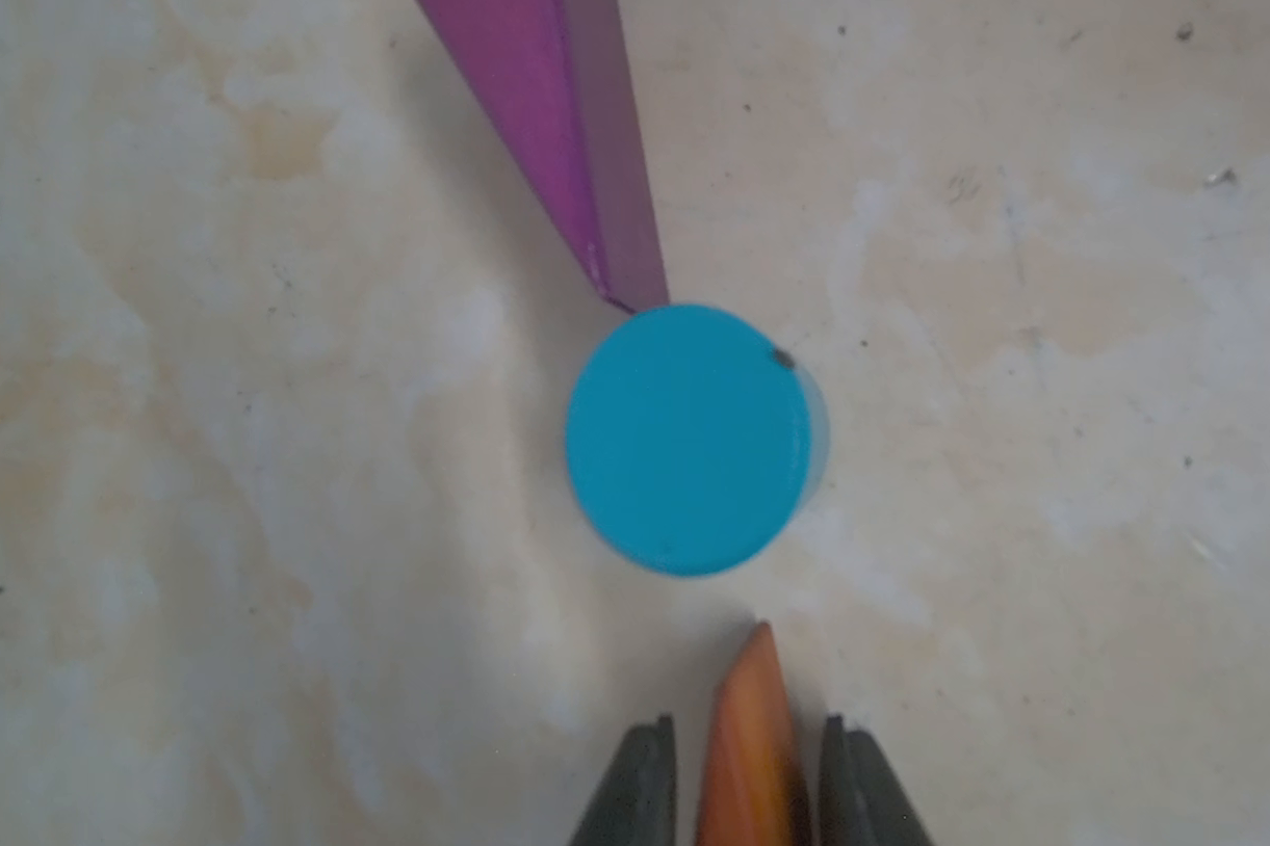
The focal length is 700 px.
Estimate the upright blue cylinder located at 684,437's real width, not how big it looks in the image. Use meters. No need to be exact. The estimated width of the upright blue cylinder located at 684,437 is 0.03 m.
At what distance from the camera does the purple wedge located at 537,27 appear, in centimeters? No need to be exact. The purple wedge located at 537,27 has a depth from the camera of 9 cm.
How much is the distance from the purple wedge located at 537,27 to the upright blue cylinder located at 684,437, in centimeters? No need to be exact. In the real scene, the purple wedge located at 537,27 and the upright blue cylinder located at 684,437 are separated by 5 cm, point to point.
